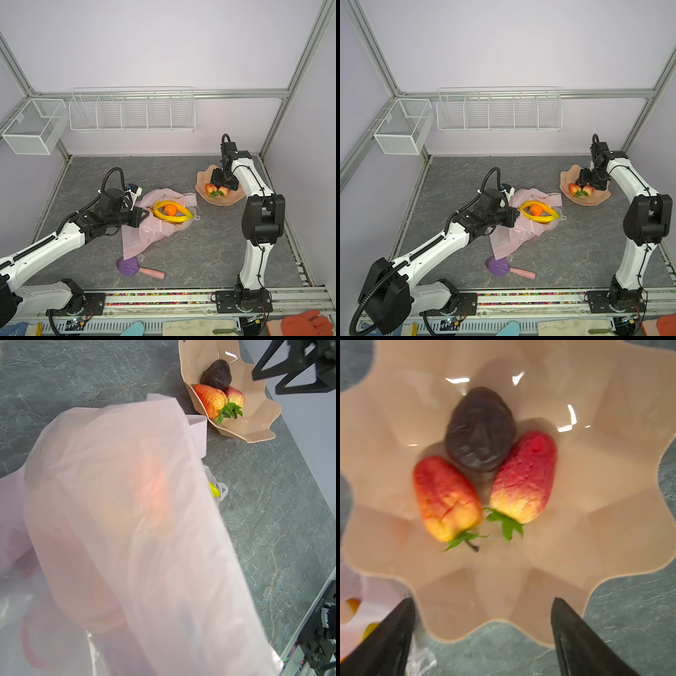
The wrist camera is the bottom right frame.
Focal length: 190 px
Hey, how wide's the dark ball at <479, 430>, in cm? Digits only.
4.7
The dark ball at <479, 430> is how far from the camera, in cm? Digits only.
13.3
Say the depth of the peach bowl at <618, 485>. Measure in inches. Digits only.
5.8
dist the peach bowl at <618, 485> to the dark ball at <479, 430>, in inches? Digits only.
4.5
